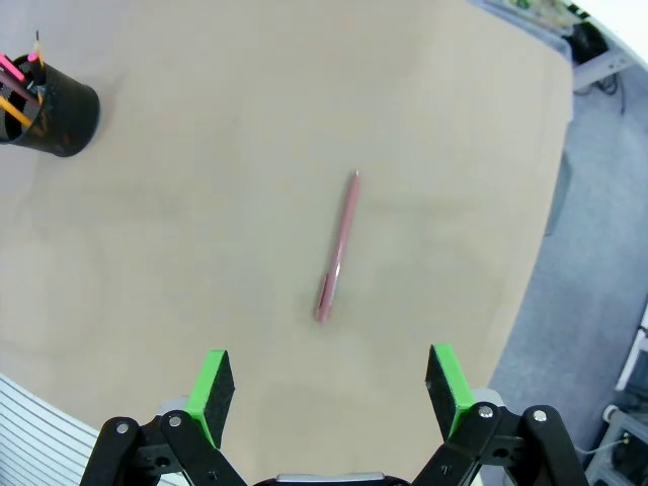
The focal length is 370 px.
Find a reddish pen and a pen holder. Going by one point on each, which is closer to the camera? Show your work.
Reddish pen: at (331, 277), depth ≈ 33.5 cm
Pen holder: at (62, 129), depth ≈ 26.6 cm
Comparison: 26.6 < 33.5
Closer: pen holder
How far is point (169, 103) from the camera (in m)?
0.317
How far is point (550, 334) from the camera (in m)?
1.339
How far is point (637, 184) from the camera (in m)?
1.298
